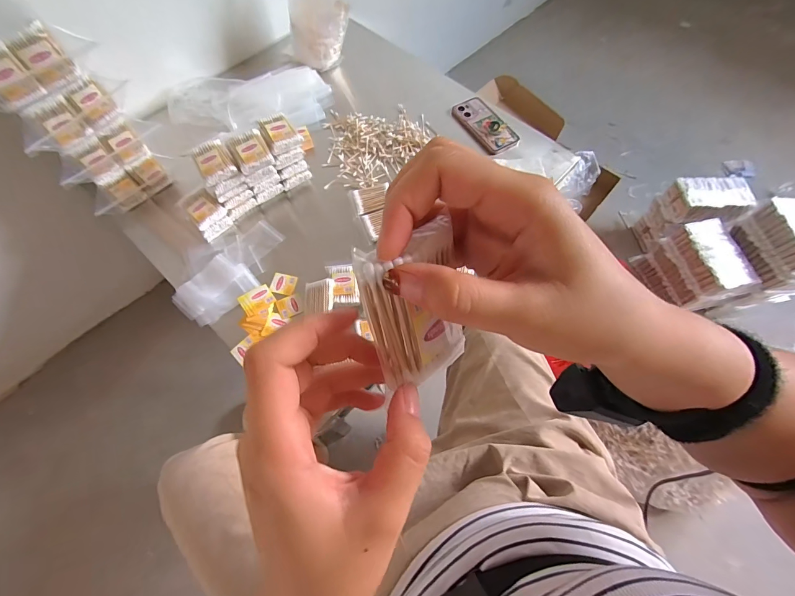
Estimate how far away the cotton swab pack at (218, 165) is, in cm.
62.7
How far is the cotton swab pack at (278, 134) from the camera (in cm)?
65.8
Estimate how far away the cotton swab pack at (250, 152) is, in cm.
63.5
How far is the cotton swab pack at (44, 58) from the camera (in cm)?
50.2
